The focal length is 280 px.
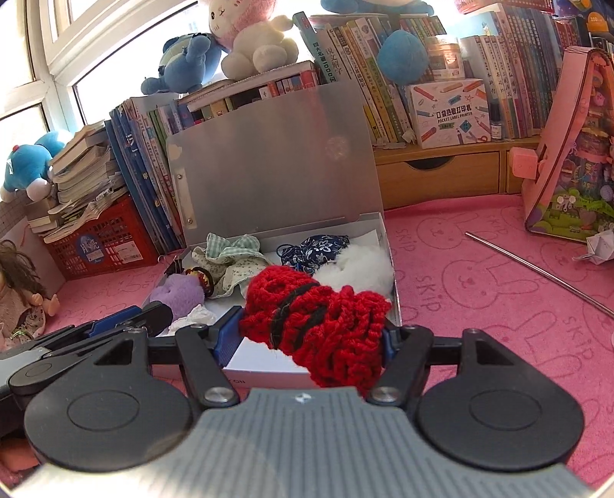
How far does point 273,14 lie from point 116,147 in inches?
13.73

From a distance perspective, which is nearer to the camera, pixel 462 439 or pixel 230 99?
pixel 462 439

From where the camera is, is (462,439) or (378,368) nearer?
(462,439)

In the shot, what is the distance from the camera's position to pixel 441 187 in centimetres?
38.1

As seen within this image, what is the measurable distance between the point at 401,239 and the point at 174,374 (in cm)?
30.8

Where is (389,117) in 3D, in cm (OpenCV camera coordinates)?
(13.5, -20.0, 40.7)

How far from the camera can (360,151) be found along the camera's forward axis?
356 mm

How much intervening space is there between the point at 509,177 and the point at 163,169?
0.559 metres

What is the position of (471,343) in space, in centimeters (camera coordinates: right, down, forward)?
(5.4, 3.2, 7.7)

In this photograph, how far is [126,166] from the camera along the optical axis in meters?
0.408

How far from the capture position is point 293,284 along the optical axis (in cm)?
12.4

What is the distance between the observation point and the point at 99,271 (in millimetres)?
526

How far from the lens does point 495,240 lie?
0.298 m

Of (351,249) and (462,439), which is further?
(351,249)

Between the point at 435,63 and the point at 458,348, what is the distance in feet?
1.315

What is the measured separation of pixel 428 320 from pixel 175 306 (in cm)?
27.2

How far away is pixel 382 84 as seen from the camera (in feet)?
1.247

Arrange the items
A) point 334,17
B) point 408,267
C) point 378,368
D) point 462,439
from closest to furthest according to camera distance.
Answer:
point 462,439 < point 378,368 < point 408,267 < point 334,17

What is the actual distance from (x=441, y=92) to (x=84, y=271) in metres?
0.800

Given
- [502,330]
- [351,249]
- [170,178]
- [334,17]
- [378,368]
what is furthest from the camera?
[170,178]

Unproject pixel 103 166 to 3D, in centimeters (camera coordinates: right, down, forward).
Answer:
(-34.4, -13.2, 38.9)

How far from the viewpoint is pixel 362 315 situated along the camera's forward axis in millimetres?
106

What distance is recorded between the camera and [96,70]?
0.525m
